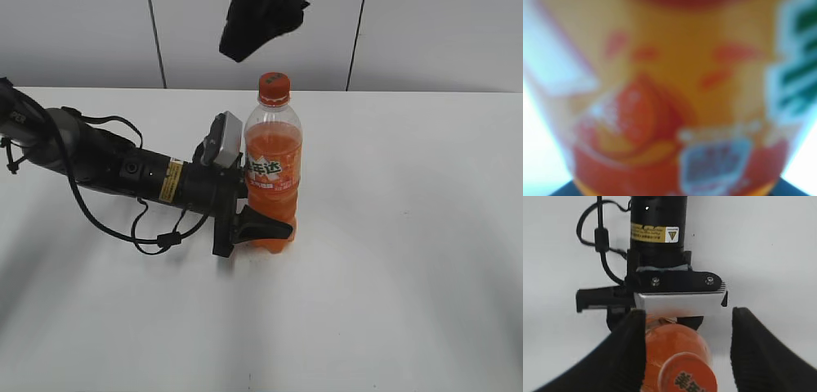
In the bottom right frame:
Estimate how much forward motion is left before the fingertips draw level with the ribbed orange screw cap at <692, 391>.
8 millimetres.
